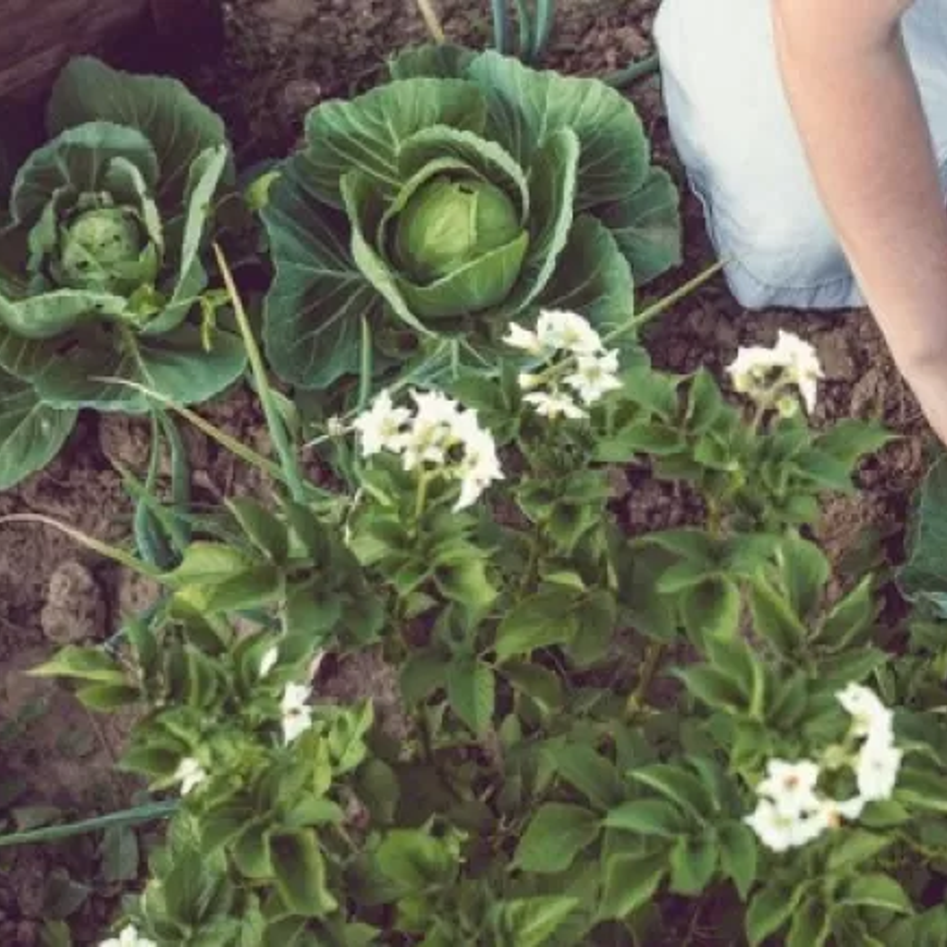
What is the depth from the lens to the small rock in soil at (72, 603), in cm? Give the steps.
Edge pixels: (72, 561), (72, 644)
Physical span across the line of sight ~ 8.6 cm
Span in the image = 644 - 561 = 83 px
Focal length ~ 2090 px
Depth = focal length * physical span / span in the image = 2090 * 8.6 / 83 = 216.6 cm
